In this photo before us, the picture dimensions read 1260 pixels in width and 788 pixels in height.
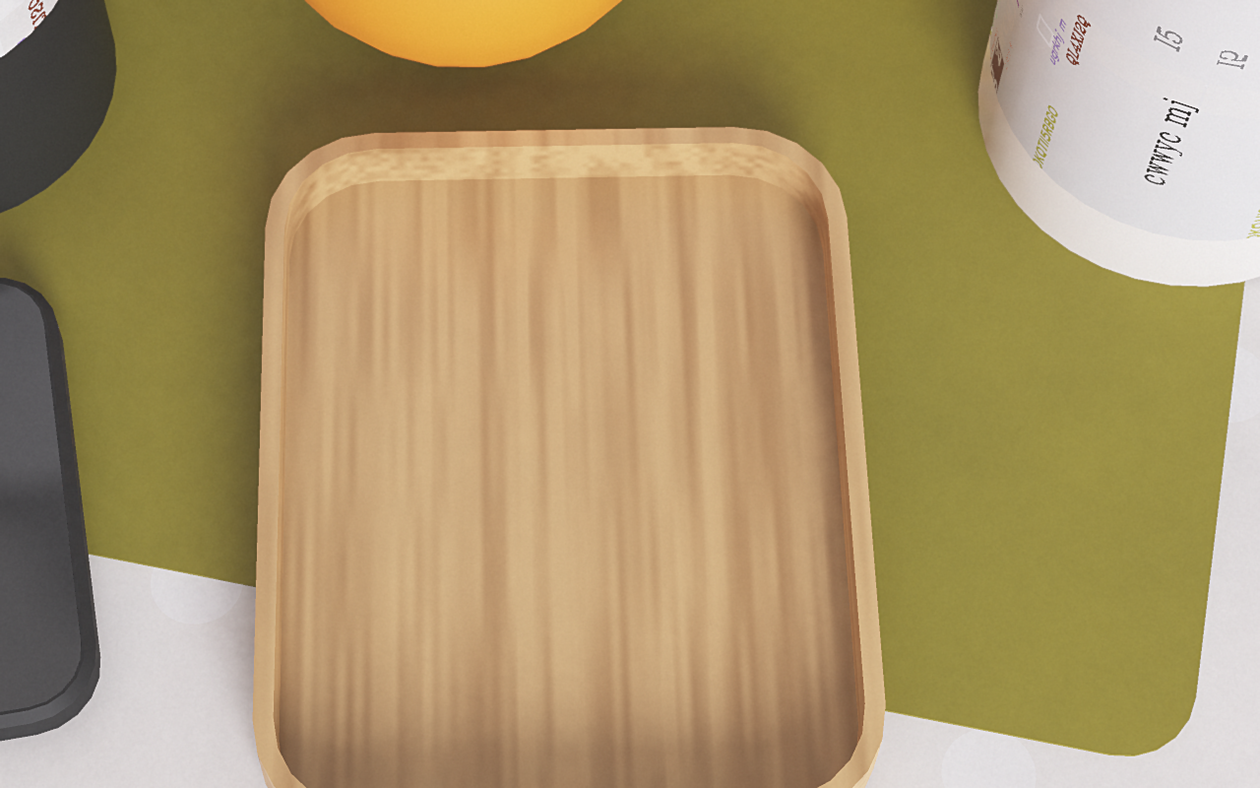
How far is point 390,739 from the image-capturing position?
425 mm

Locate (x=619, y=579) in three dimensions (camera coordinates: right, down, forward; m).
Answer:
(-0.002, 0.028, 0.437)

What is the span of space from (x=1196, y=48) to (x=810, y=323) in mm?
82

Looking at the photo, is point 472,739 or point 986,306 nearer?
point 472,739

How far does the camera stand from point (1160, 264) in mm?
462

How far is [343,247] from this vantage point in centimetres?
46.2

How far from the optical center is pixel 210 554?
441mm

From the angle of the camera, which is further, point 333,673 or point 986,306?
point 986,306

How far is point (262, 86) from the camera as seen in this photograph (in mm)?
480

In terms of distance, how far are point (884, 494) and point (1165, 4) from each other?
91mm

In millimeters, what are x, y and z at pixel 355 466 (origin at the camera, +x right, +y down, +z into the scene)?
(-43, 11, 445)

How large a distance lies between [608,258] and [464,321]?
2.6 cm

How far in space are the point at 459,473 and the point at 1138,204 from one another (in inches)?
4.52

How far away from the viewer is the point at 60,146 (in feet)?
1.52

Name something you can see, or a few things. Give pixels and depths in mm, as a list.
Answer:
- tray (563, 468): 446 mm

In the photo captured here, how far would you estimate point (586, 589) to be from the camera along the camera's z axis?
0.44 metres

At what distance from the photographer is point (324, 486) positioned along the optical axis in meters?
0.44
